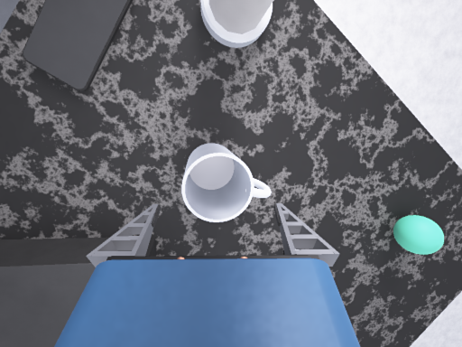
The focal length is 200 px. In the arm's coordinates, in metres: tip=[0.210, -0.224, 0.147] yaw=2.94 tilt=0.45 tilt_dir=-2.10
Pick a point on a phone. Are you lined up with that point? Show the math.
Phone: pixel (74, 38)
Where the gripper would land: (207, 165)
Offset right in the image: about -0.150 m
Offset up in the image: about 0.160 m
Image right, in the arm's axes = (cos(yaw), sin(yaw)) = (cos(2.94), sin(2.94)) = (-0.980, 0.200)
Image up, in the arm's axes = (-sin(yaw), cos(yaw)) = (-0.200, -0.980)
Move = offset right * image right + offset up * image up = -0.150 * (-0.980, 0.200) + 0.160 * (-0.200, -0.980) = (0.115, -0.187) m
Goal = tip + move = (0.210, -0.224) + (0.115, -0.187) = (0.325, -0.411) m
Length of the move = sqrt(0.115^2 + (-0.187)^2) = 0.220 m
Lined up (within 0.02 m)? 0.220 >= 0.02, so no
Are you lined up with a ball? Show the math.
Ball: pixel (419, 234)
Where the gripper would land: (207, 165)
Offset right in the image: about 0.343 m
Offset up in the image: about -0.119 m
Image right, in the arm's axes = (cos(yaw), sin(yaw)) = (cos(2.94), sin(2.94)) = (-0.980, 0.200)
Image up, in the arm's axes = (-sin(yaw), cos(yaw)) = (-0.200, -0.980)
Move = offset right * image right + offset up * image up = 0.343 * (-0.980, 0.200) + (-0.119) * (-0.200, -0.980) = (-0.312, 0.185) m
Goal = tip + move = (0.210, -0.224) + (-0.312, 0.185) = (-0.102, -0.039) m
Length of the move = sqrt((-0.312)^2 + 0.185^2) = 0.363 m
Lined up (within 0.02 m)? 0.363 >= 0.02, so no
